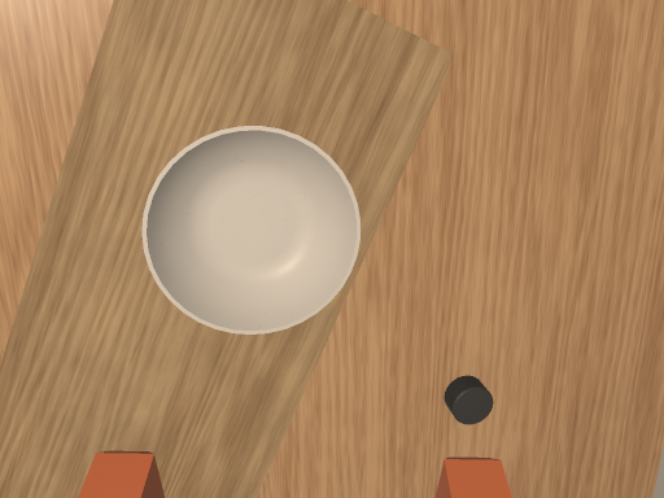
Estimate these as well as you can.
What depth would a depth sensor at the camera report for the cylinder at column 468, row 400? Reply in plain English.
Approximately 48.4 cm.
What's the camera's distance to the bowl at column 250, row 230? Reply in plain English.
The camera is 42.1 cm from the bowl at column 250, row 230.
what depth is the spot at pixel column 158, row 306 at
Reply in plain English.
The spot at pixel column 158, row 306 sits about 42.9 cm away.
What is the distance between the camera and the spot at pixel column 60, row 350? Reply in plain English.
42.6 cm or so.
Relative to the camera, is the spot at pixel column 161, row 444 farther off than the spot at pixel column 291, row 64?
Yes
